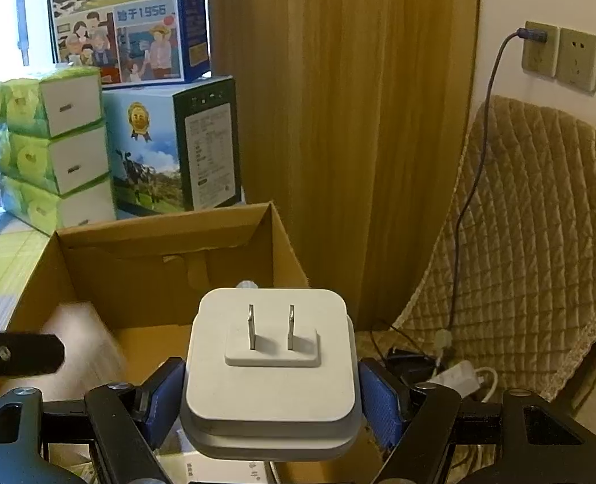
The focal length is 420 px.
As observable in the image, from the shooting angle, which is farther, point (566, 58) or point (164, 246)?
point (566, 58)

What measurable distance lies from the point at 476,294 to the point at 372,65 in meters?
0.443

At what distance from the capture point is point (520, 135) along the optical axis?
0.602 metres

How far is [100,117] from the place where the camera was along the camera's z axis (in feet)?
1.763

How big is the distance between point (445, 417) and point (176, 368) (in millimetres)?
78

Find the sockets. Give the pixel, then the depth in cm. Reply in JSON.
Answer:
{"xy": [559, 51], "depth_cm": 53.1}

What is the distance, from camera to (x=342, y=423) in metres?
0.111

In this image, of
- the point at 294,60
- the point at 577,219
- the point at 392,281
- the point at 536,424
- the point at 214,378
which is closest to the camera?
the point at 536,424

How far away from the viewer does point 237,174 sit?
0.659m

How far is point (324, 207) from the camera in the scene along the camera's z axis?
33.03 inches

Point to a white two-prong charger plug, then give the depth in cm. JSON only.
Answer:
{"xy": [273, 371], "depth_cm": 12.3}

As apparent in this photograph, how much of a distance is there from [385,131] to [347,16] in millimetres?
231

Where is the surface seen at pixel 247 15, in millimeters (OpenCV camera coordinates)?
(-75, -367, 622)

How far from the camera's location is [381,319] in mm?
1018

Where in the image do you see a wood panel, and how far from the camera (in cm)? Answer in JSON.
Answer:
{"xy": [341, 68], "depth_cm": 70.7}

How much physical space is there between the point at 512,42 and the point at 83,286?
75.4 centimetres

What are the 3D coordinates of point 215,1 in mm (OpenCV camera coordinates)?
(-124, -384, 598)

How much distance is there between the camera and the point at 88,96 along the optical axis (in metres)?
0.508

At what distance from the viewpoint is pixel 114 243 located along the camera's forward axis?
37.4 cm
